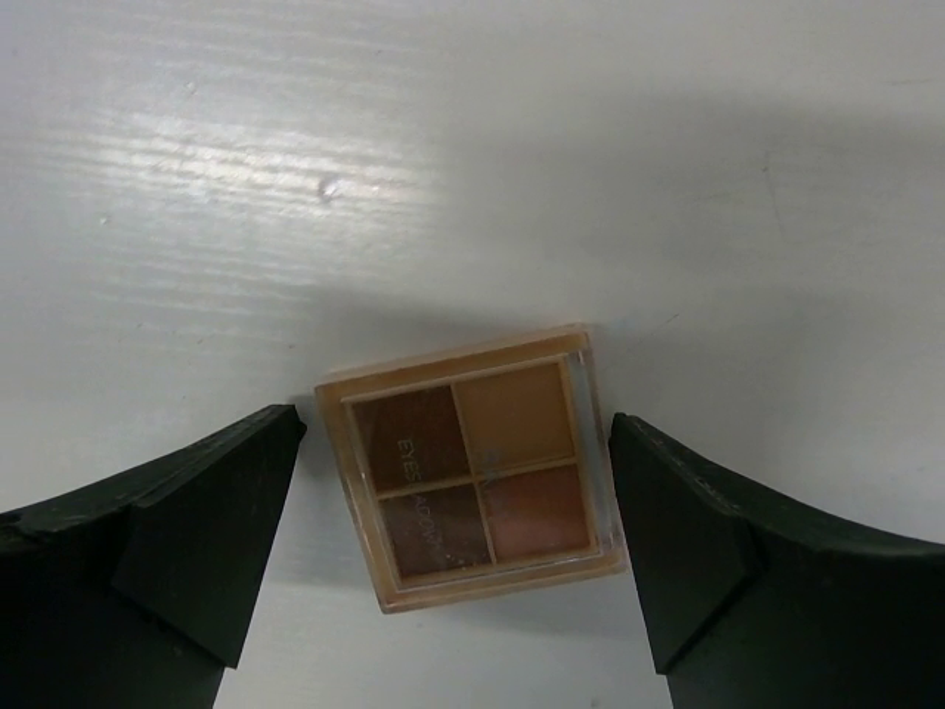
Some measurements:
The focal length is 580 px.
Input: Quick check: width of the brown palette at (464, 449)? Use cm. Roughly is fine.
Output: 7 centimeters
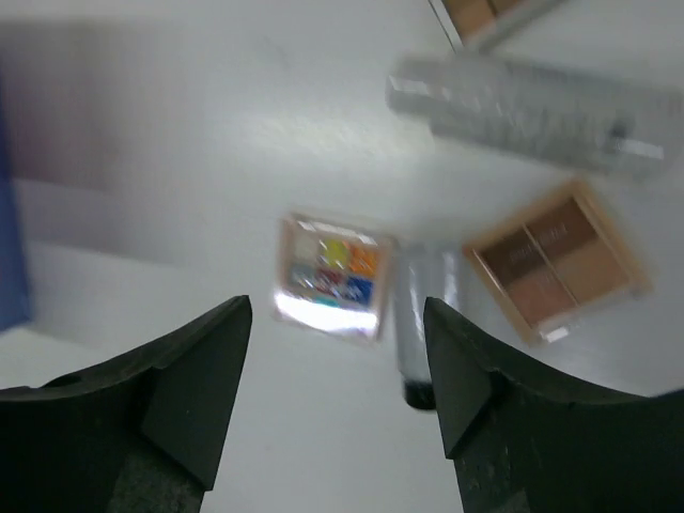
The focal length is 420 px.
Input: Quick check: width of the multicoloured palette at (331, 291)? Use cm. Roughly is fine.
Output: 7 centimeters
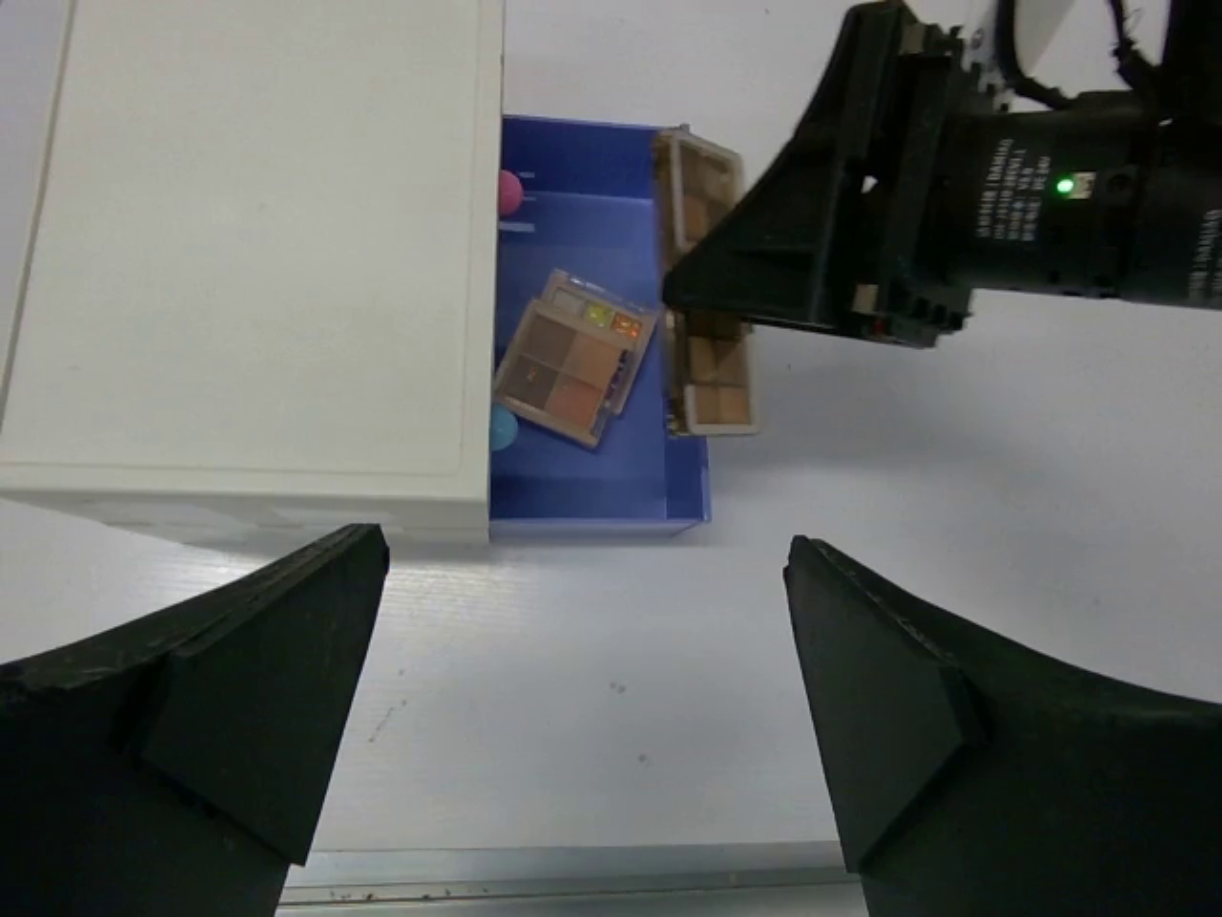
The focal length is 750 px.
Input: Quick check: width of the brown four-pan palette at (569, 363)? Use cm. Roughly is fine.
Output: 7 centimeters
